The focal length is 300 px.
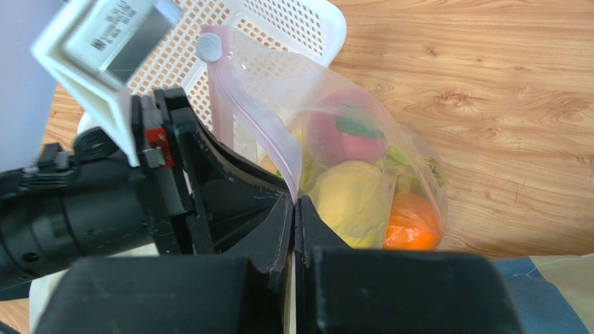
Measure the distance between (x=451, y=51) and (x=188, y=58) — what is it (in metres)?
0.385

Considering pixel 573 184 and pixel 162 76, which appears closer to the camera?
pixel 573 184

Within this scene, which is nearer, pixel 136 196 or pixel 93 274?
pixel 93 274

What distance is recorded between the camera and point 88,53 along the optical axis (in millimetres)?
110

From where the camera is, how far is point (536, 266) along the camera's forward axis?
284 millimetres

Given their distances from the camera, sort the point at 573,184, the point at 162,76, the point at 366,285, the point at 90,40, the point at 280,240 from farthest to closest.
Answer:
1. the point at 162,76
2. the point at 573,184
3. the point at 90,40
4. the point at 280,240
5. the point at 366,285

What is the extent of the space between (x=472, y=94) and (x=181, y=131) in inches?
14.55

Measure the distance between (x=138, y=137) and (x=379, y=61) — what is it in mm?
360

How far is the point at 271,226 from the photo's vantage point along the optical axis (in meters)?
0.100

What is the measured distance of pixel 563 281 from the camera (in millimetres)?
255

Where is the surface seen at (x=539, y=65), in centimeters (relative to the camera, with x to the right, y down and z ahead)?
(29.2, -12.0, 35.1)

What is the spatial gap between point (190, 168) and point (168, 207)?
22 millimetres

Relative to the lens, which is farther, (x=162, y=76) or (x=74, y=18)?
(x=162, y=76)

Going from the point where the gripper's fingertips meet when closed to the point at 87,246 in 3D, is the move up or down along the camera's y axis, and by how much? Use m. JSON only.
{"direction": "down", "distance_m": 0.022}

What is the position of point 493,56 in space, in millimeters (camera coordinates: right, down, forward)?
(249, -136, 367)

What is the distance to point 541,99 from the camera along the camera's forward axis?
34.7 cm

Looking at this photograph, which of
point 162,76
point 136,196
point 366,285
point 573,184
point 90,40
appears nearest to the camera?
point 366,285

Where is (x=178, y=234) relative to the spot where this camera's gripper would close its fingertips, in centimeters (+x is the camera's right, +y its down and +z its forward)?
(-5.7, 1.8, 0.0)

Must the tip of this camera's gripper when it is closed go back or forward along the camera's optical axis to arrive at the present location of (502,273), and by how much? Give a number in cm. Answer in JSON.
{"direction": "forward", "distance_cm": 14.3}

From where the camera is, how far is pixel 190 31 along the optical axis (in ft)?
1.490

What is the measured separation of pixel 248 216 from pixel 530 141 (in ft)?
1.173

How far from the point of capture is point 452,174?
0.369 m

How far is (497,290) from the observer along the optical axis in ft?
0.103

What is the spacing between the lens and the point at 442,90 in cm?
38.2

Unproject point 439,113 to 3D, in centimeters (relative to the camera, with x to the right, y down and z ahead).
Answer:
(18.8, -6.7, 38.0)

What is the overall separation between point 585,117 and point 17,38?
93.1 cm

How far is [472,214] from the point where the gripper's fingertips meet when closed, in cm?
30.3
